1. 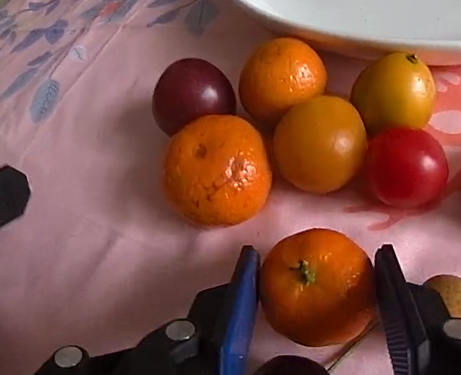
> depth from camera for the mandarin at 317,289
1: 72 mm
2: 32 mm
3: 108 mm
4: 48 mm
3
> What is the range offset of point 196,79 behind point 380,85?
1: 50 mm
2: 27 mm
2
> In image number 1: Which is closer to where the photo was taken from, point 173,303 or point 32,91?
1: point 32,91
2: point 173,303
2
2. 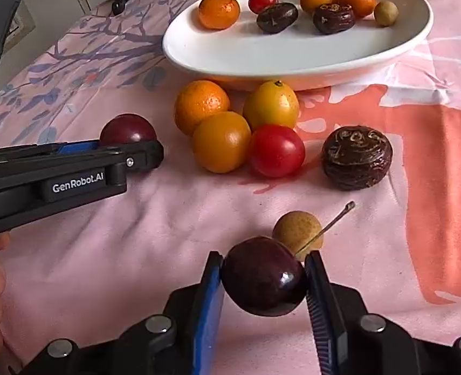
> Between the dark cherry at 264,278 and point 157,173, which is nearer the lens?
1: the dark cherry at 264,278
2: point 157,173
1
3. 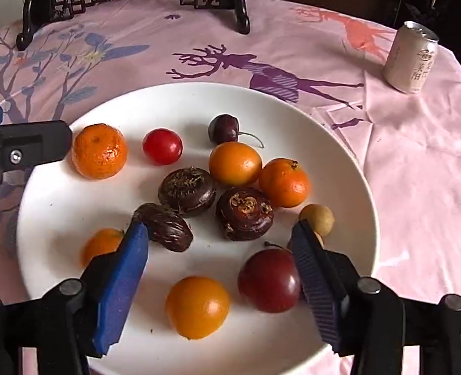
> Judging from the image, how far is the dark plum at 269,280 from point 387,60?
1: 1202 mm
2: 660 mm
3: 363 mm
3
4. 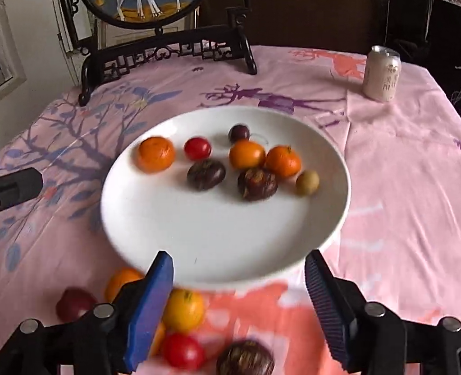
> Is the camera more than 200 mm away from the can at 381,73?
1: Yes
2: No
1
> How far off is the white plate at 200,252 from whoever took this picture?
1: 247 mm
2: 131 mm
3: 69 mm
1
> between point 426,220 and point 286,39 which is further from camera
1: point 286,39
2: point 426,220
1
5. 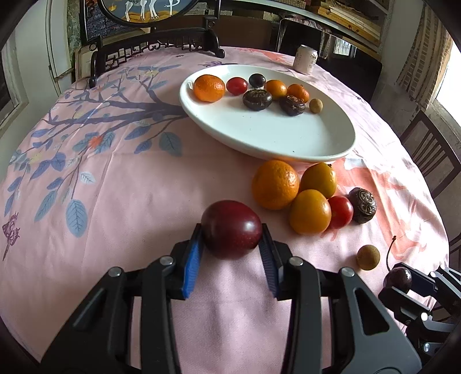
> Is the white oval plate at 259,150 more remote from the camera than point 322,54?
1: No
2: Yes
1
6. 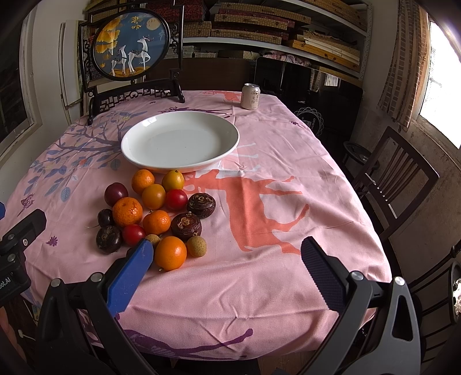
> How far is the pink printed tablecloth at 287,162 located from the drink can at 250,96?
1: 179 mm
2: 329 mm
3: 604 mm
2
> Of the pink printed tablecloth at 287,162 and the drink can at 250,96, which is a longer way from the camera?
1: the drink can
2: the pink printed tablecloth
1
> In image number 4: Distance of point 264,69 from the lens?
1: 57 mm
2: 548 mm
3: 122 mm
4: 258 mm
2
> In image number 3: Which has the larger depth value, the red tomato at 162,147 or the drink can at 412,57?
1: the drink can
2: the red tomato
1
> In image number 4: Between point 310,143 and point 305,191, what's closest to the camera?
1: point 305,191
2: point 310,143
1
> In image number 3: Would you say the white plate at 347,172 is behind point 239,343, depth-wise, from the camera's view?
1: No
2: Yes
2
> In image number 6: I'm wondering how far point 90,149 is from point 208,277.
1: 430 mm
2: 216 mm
1
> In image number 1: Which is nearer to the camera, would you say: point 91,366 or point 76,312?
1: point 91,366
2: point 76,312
1
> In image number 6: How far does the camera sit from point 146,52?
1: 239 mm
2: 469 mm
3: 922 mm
2
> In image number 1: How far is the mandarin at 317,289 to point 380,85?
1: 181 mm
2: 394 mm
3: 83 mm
3
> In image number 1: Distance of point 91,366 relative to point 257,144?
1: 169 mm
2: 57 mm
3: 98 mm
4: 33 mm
3
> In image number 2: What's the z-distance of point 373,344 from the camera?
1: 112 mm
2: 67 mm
2
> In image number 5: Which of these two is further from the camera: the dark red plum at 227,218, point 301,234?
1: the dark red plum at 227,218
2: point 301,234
2
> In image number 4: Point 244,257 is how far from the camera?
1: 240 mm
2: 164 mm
1
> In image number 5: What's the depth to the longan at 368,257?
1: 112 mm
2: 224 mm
1
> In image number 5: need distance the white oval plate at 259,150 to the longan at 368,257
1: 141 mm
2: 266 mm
1
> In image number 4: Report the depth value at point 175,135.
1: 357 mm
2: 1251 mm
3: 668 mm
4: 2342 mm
1
